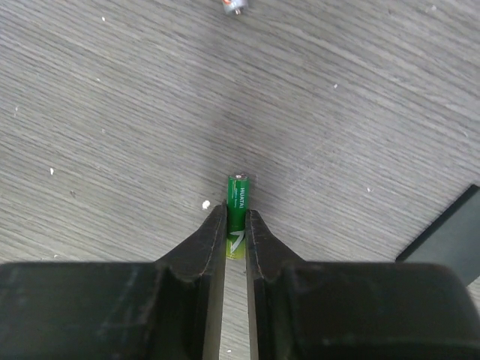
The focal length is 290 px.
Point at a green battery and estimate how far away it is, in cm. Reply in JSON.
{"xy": [238, 183], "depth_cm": 13.8}
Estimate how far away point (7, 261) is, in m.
0.17
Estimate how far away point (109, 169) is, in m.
0.15
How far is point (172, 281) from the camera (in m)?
0.04
